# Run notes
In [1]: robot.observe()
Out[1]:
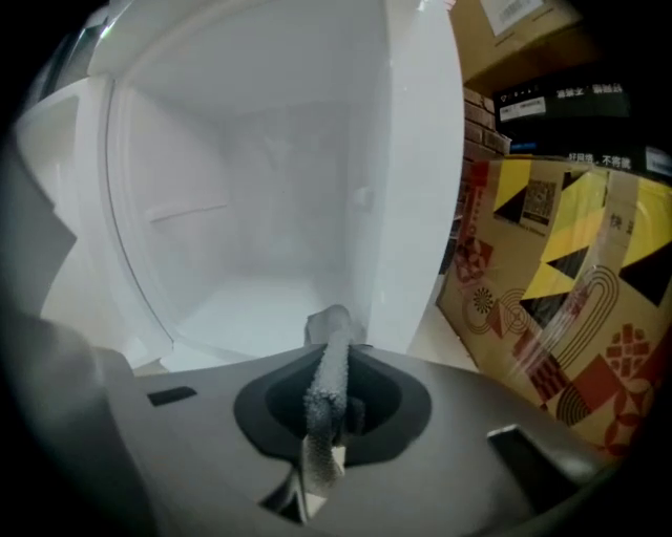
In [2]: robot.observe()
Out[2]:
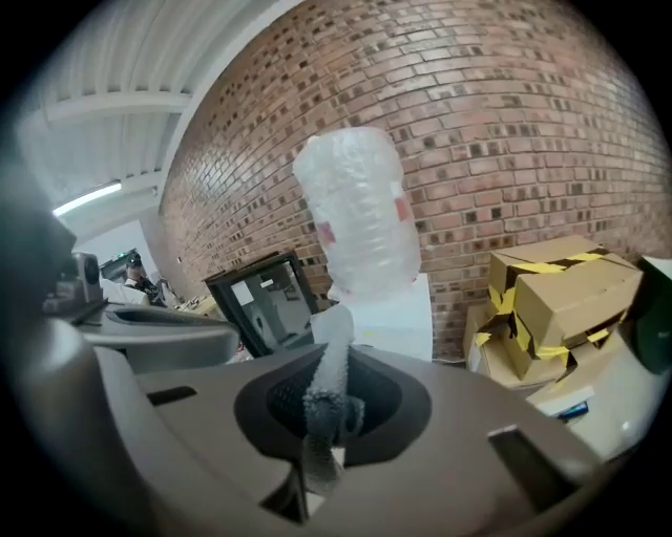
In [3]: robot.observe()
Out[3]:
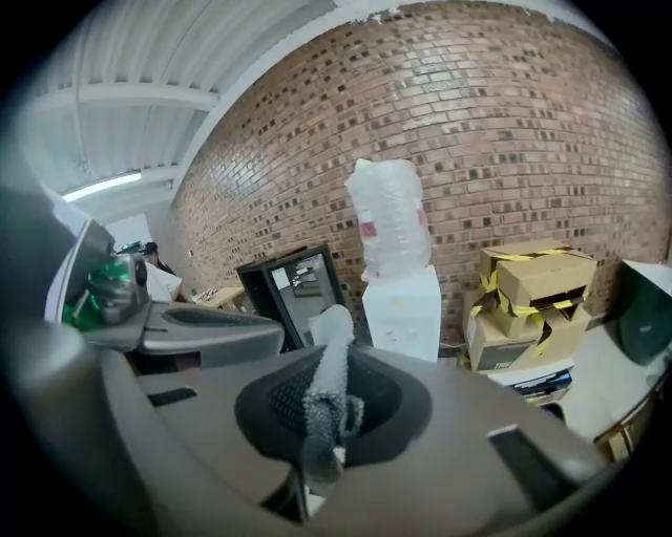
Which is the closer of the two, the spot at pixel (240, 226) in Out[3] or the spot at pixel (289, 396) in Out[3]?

The spot at pixel (289, 396) in Out[3]

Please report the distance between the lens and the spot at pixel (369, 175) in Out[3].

457 mm

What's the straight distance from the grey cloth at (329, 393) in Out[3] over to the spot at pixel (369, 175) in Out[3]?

535 mm

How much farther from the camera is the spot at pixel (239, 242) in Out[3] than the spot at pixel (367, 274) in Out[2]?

956 mm

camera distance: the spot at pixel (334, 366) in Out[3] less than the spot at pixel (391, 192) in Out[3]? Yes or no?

Yes

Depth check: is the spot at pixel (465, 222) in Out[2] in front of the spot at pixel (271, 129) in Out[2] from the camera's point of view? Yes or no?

Yes

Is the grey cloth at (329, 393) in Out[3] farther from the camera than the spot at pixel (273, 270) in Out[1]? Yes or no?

No

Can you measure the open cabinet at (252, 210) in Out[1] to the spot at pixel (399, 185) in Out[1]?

226 mm

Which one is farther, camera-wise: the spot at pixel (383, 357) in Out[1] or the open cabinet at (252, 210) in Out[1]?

The open cabinet at (252, 210) in Out[1]

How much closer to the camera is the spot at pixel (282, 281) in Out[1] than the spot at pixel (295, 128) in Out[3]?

485 mm

